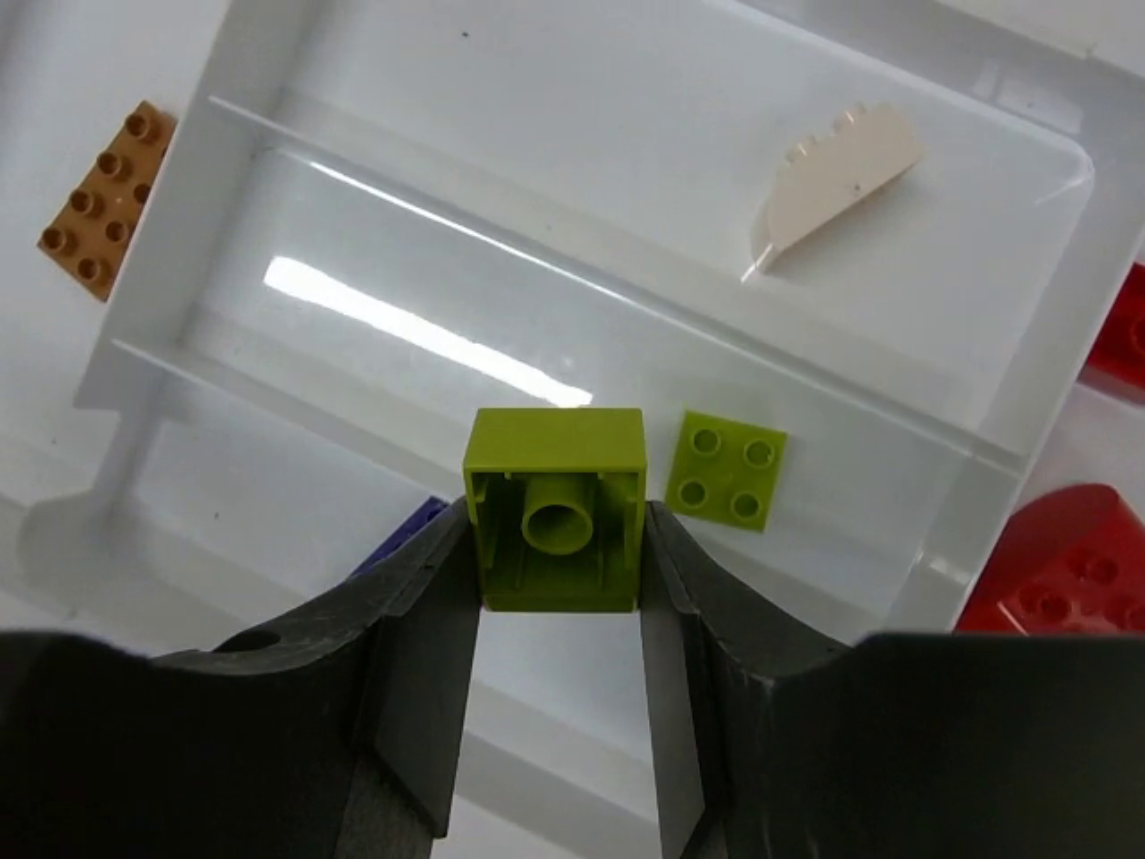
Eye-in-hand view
gripper aperture needed for the lime green lego located at (555,475) (centimetres)?
3.1 cm
Estimate how far from the lens the lime green lego located at (555,475) is.
(A) 22.1 cm (B) 4.0 cm (C) 12.5 cm (D) 7.1 cm
(C)
